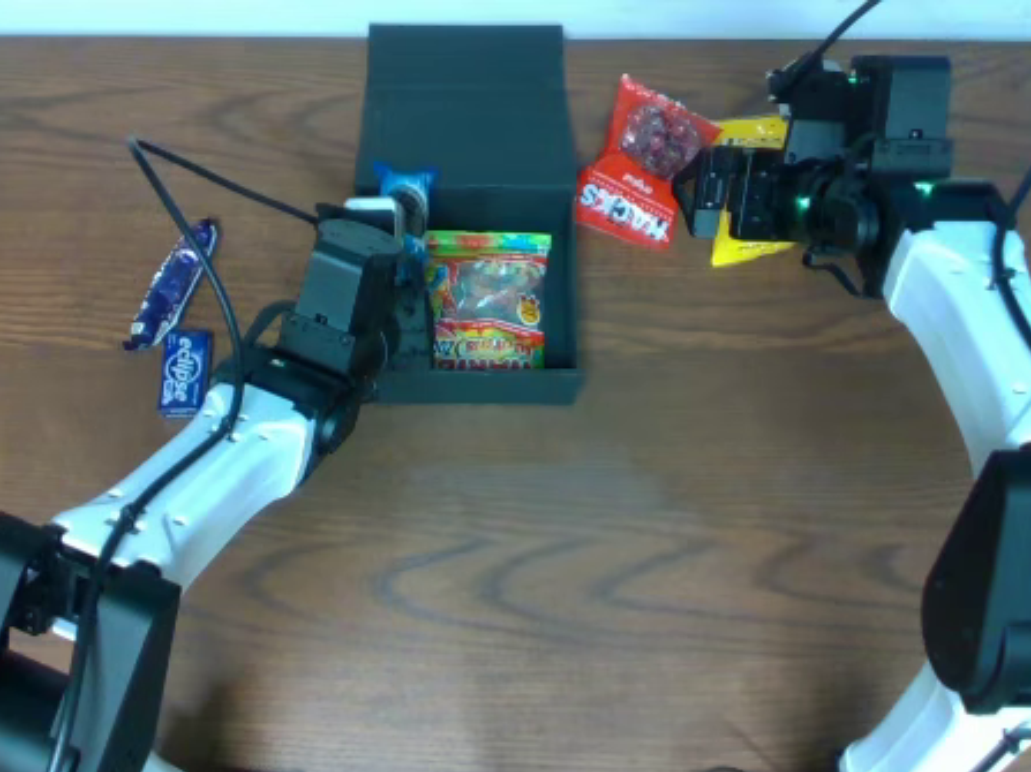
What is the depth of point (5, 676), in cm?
46.5
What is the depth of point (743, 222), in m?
0.766
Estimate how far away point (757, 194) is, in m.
0.763
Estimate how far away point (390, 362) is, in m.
0.806
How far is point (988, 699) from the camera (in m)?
0.494
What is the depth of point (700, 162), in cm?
78.5
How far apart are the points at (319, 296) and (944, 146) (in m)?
0.399
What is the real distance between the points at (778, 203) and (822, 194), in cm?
3.8
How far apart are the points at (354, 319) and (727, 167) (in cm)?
30.5
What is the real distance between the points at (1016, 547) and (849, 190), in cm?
31.9
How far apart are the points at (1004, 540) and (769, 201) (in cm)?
37.8
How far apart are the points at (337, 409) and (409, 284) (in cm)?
18.5
